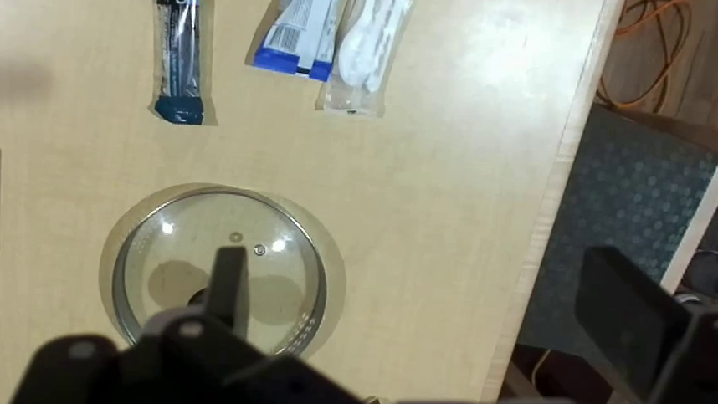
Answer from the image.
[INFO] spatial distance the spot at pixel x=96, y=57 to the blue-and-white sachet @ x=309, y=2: 19.7 cm.
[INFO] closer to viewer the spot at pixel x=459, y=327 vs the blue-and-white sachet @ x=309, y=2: The blue-and-white sachet @ x=309, y=2.
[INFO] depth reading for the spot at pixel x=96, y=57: 53.6 cm.
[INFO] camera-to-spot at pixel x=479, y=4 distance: 57.4 cm.
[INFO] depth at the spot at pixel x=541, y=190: 63.4 cm.
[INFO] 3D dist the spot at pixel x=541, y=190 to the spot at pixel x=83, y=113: 45.0 cm.
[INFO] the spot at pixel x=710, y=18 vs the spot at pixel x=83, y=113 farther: The spot at pixel x=710, y=18.
